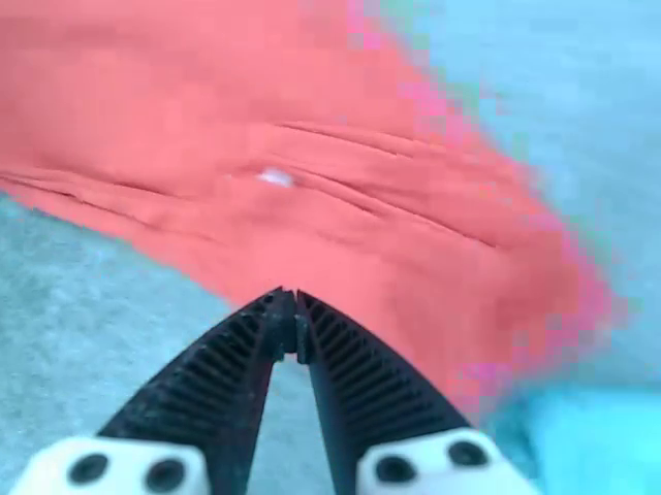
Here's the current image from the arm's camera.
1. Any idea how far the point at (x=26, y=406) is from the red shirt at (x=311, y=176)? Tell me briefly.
Close to 17.4 cm.
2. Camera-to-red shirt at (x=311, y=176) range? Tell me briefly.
It's about 19.8 cm away.
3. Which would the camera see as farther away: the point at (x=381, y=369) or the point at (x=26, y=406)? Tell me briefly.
The point at (x=26, y=406) is deeper.
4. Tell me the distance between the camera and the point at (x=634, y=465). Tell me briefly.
It's 22.3 cm away.
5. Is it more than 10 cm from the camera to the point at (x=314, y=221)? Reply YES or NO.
YES
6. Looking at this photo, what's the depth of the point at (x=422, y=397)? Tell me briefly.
9.3 cm from the camera.
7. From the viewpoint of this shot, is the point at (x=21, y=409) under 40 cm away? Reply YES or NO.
YES
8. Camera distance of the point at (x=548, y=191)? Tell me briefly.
Somewhere near 21.0 cm.
